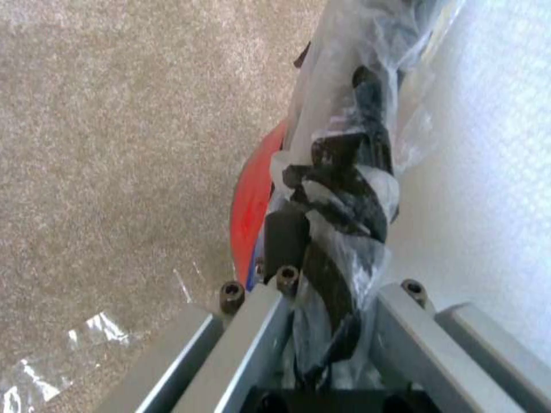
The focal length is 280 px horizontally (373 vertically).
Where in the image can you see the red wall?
[252, 213]

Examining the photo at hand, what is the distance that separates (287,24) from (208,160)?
0.270 metres

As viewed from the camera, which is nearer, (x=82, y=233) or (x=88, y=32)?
(x=82, y=233)

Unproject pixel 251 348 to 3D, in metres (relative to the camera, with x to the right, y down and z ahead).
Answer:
(-0.006, 0.027, 0.071)

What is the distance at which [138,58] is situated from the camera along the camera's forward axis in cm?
41.6

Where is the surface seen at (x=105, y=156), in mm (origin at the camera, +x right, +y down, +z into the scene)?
(-222, -50, 367)

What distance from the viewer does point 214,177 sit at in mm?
415

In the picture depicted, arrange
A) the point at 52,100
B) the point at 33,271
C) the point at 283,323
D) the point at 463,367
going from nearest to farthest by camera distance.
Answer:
the point at 463,367, the point at 283,323, the point at 33,271, the point at 52,100

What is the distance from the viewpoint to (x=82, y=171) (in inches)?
13.90

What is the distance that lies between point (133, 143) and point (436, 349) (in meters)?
0.404

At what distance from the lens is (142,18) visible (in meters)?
0.430

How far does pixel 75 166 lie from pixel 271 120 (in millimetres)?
289

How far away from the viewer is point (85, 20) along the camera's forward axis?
15.70 inches

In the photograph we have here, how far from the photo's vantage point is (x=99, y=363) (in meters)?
0.325

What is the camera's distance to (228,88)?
0.460 metres

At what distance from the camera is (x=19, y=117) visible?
34.5 cm

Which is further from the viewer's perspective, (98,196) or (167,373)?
(98,196)

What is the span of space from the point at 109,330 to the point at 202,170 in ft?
0.633
